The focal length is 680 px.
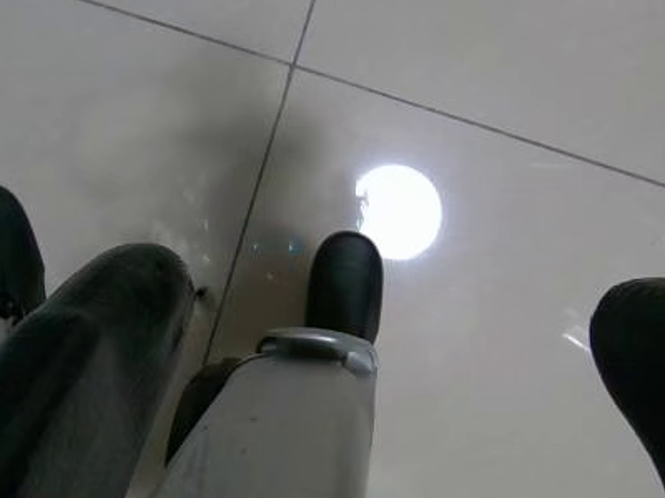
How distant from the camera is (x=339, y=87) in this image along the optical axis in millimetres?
641

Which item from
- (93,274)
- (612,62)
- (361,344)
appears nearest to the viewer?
(93,274)

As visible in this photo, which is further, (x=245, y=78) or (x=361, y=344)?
(x=245, y=78)

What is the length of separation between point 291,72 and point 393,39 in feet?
0.333

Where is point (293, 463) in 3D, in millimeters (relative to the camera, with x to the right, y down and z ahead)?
(-11, 60, 187)

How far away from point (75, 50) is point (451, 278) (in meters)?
0.420

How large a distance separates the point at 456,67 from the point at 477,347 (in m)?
0.267

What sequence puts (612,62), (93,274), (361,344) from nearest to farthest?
(93,274)
(361,344)
(612,62)

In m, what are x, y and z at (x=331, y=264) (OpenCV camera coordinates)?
(-0.001, 0.015, 0.642)

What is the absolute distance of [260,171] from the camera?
645 millimetres

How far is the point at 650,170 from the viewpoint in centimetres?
60.9

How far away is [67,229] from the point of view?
2.118ft

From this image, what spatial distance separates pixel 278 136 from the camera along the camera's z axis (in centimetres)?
64.2

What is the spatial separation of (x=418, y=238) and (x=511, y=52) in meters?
0.191

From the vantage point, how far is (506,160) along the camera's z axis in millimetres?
636

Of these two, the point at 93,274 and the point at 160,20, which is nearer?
the point at 93,274

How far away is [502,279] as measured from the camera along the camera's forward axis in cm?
65.5

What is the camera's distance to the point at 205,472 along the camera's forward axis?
177 millimetres

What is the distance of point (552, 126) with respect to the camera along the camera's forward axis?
607 mm

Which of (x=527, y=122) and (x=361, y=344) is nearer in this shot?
(x=361, y=344)

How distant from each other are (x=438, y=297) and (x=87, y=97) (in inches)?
15.26

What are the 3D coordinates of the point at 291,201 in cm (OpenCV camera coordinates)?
(-4.0, -4.5, 64.6)
